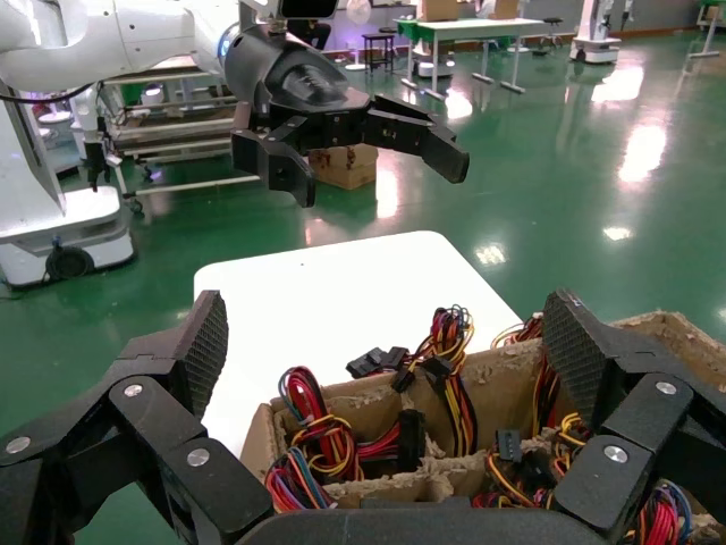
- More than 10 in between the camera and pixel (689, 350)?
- Yes.
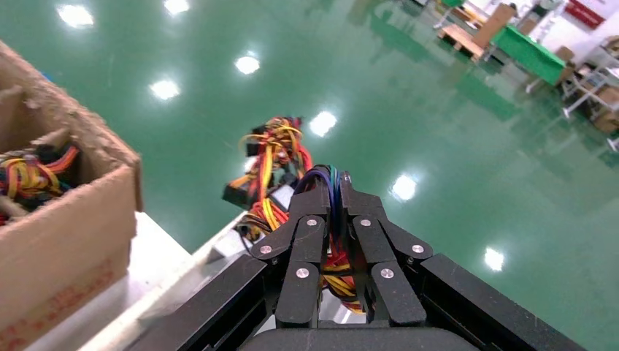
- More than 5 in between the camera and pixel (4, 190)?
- Yes.
